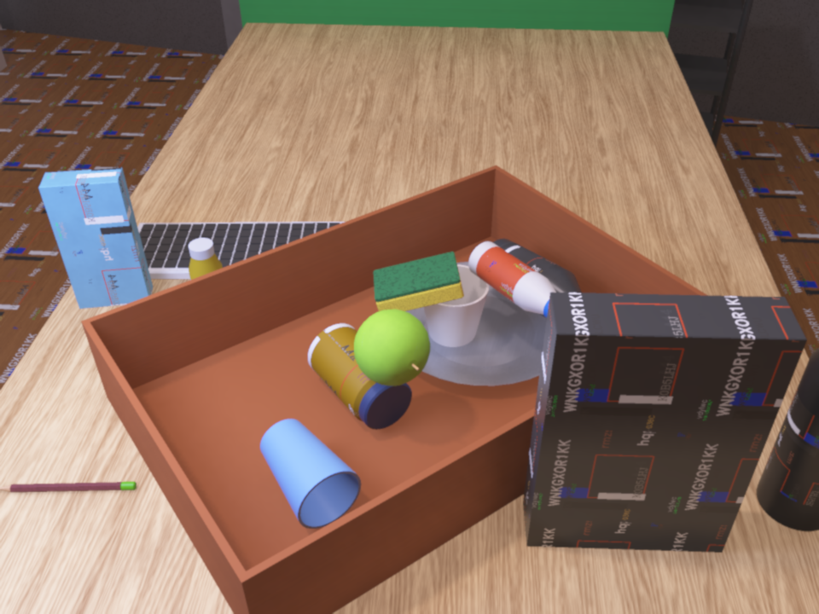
- How far from the camera would you say the sponge @ (x=418, y=283) is? Measure in meters. Leave out the unit.
= 0.957
- I need the actual distance from the sponge @ (x=418, y=283) to point (x=64, y=172), not the on-screen one. Measure in meters. Leave out the unit.
= 0.468
- How much deeper does the box @ (x=97, y=235) sit in the image than point (x=367, y=576)? Measure in meters. Leave out the unit.
= 0.285
- Say how far the box @ (x=97, y=235) is from the cup @ (x=458, y=318). Measure in meters. Leave out the unit.
= 0.475
- need distance point (x=52, y=222) to point (x=527, y=55)
Measure in meters. Leave out the unit.
= 1.141
- camera to the cup @ (x=458, y=318) distance pls
Measure in meters. Leave out the unit.
= 0.990
- Find the real distance, not the image one, between point (x=367, y=576) and point (x=487, y=157). Measure in meters. Leave out the unit.
= 0.870
